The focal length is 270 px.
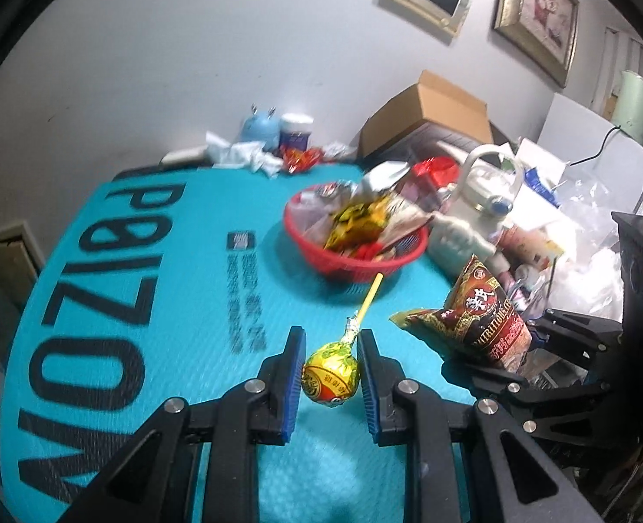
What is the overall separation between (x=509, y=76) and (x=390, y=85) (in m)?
0.47

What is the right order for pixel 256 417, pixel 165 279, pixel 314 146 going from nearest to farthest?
pixel 256 417 < pixel 165 279 < pixel 314 146

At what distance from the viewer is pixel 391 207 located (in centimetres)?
30.0

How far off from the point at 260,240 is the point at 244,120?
0.35 metres

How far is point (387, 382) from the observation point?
80 millimetres

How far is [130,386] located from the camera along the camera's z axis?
179mm

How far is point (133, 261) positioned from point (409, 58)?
28.21 inches

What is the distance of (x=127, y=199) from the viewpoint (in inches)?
14.96

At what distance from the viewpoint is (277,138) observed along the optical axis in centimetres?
52.3

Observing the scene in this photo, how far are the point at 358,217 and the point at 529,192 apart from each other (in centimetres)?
30.4

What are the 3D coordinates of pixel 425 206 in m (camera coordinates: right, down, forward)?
(0.187, -0.100, 0.453)

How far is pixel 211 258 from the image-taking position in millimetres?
316

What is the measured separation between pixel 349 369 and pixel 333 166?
0.53 m

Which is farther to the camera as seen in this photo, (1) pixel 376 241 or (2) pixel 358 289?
(2) pixel 358 289

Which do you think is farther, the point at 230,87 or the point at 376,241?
the point at 230,87

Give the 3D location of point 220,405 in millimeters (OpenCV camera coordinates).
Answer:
(-30, 42, 67)

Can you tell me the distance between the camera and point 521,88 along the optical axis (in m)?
0.58

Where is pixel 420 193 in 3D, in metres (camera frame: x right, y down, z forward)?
(0.180, -0.125, 0.456)

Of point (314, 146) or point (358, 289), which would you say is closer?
point (358, 289)

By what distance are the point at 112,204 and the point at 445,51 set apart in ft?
2.76

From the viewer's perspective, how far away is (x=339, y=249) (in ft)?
0.94

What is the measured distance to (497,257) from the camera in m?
0.38

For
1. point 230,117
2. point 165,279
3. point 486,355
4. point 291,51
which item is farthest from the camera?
point 230,117
